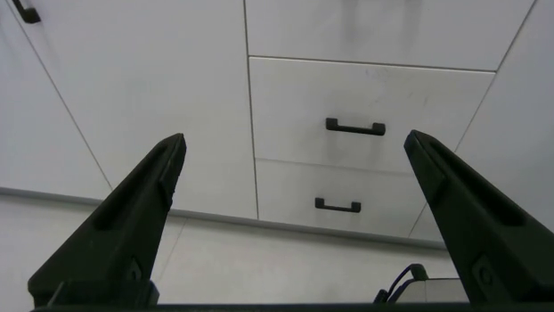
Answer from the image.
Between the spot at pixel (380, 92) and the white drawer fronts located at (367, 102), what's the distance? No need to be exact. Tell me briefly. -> About 27 mm, straight-line.
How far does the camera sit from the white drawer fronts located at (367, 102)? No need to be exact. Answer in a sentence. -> The white drawer fronts located at (367, 102) sit about 480 mm away.
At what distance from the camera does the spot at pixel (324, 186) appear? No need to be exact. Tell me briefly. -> 616 mm or so.
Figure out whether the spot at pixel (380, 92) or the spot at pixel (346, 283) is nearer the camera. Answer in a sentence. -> The spot at pixel (380, 92) is closer.
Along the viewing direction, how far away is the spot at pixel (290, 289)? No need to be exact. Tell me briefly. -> About 705 mm.
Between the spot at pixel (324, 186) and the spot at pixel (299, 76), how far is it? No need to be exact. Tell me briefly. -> ~252 mm
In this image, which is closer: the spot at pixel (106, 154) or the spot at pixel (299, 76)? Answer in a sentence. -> That's the spot at pixel (299, 76).
